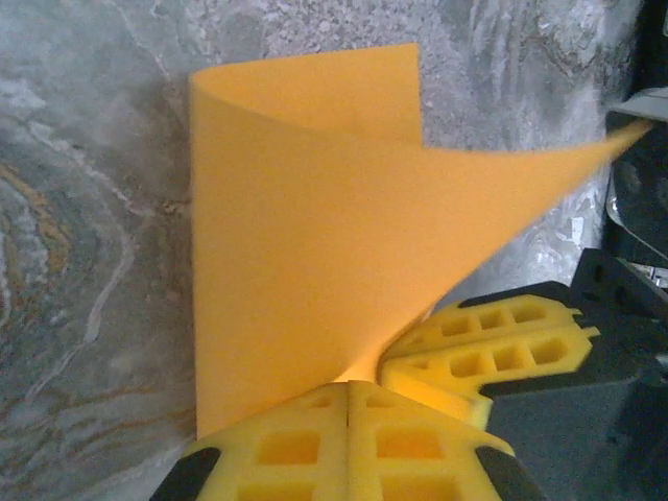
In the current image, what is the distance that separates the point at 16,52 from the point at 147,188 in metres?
0.026

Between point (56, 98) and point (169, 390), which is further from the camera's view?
point (169, 390)

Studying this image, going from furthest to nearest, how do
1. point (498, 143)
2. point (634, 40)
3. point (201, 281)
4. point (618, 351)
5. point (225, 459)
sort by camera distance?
point (634, 40)
point (498, 143)
point (618, 351)
point (201, 281)
point (225, 459)

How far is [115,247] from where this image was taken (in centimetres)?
7.3

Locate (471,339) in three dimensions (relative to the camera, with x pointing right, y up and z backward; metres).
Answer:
(0.043, -0.029, -0.132)

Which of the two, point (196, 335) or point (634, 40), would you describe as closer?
point (196, 335)

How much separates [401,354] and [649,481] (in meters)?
0.078

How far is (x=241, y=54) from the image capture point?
8.2 centimetres

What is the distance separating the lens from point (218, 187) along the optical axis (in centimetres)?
7.7

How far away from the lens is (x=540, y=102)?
0.194 metres

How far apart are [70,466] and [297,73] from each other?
0.299 ft

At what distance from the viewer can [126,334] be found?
7.8 centimetres

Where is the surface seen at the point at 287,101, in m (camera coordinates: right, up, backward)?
(-0.012, 0.033, -0.091)

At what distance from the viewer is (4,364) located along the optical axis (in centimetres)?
6.5

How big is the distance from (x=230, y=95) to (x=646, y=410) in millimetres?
132

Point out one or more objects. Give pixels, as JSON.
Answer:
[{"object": "paper", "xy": [303, 240]}]

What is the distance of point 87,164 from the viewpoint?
0.067 metres

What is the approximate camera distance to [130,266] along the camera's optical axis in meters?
0.075
